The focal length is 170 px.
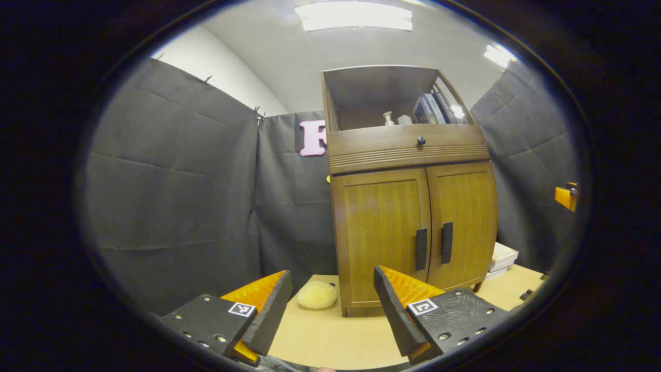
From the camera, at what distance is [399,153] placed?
1.574 ft

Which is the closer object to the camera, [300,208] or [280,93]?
[300,208]

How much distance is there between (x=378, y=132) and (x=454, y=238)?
19.00 inches

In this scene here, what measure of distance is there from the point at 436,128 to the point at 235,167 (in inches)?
43.42

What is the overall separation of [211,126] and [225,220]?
658 millimetres

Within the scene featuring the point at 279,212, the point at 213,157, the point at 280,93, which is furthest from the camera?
the point at 280,93

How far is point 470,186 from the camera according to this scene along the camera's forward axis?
42.2 cm

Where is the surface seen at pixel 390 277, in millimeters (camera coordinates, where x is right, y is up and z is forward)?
(55, -93, 123)

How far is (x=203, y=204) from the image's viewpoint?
0.674 metres

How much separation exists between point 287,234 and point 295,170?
498 millimetres

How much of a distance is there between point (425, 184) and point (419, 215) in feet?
0.366

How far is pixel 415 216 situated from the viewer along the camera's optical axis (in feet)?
1.479

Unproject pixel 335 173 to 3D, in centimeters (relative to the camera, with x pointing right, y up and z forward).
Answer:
(1.9, 4.8, 51.4)

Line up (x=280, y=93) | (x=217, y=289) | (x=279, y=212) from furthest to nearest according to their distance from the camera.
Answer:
(x=280, y=93), (x=279, y=212), (x=217, y=289)

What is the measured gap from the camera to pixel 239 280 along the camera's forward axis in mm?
707

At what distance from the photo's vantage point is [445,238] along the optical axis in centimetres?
39.2

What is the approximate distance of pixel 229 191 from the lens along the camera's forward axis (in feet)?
2.815

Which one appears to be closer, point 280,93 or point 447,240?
point 447,240

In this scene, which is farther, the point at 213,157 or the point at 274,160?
the point at 274,160

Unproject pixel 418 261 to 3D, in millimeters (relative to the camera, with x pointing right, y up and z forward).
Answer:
(269, -255, 406)

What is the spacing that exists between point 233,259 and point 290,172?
74.5 centimetres

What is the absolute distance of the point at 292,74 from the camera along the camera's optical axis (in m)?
1.810

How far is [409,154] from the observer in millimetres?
473
